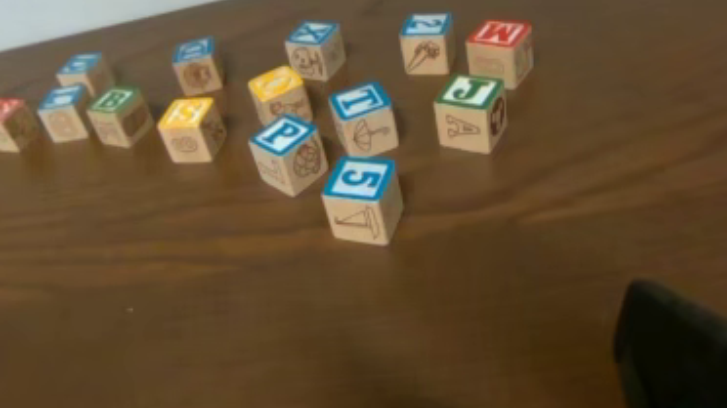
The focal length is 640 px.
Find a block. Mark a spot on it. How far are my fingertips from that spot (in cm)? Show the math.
Where the fingertips would meet: pixel (281, 350), depth ≈ 9.5 cm
Block: pixel (286, 147), depth ≈ 34.5 cm
Forward = object depth − fingertip depth = 34.5 − 9.5 = 25.0 cm
Right of the fingertips ≈ 0.2 cm
Down from the fingertips ≈ -1.9 cm
Distance = √(forward² + right² + down²) = √(25.0² + 0.2² + (-1.9)²) = 25.1 cm
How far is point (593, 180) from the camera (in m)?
0.31
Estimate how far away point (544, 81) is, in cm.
38.8
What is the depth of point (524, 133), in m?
0.35
